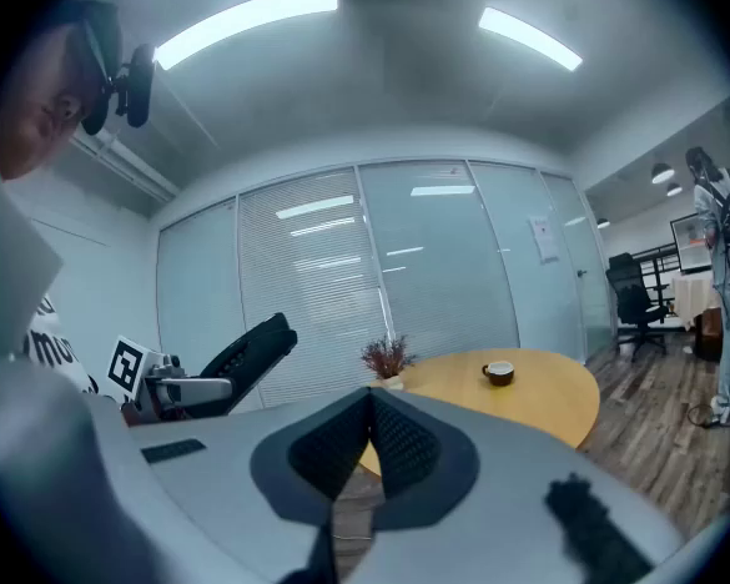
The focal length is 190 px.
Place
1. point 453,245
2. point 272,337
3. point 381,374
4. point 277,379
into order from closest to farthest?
point 272,337
point 381,374
point 277,379
point 453,245

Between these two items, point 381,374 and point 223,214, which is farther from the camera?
point 223,214

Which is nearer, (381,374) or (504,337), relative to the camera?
(381,374)

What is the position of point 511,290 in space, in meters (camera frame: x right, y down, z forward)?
(1.214, -0.016, 1.321)

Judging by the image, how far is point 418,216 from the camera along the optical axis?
1.390m

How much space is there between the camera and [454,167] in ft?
4.809

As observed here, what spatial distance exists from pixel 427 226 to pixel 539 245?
1.196m

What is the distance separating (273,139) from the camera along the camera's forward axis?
1.515m

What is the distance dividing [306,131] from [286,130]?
0.235 m

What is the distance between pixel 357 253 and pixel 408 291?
456 millimetres

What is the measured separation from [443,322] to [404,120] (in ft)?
6.825

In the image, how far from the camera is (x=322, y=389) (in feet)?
3.996

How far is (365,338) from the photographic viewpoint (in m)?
1.270

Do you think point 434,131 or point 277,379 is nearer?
point 277,379

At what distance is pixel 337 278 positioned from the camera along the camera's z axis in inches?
51.99

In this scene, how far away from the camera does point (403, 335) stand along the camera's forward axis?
4.195 feet

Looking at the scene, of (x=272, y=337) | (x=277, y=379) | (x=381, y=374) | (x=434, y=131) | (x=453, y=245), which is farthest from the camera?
(x=434, y=131)

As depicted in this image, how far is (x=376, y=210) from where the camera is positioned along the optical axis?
1.393 meters

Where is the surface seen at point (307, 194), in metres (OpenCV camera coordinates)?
(-0.473, -0.797, 1.409)

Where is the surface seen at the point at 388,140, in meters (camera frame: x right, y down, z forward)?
(0.212, -1.460, 1.514)

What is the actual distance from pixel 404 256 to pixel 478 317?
29.03 inches

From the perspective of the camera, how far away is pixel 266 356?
21.9 cm

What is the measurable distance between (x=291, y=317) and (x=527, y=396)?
1.341 m
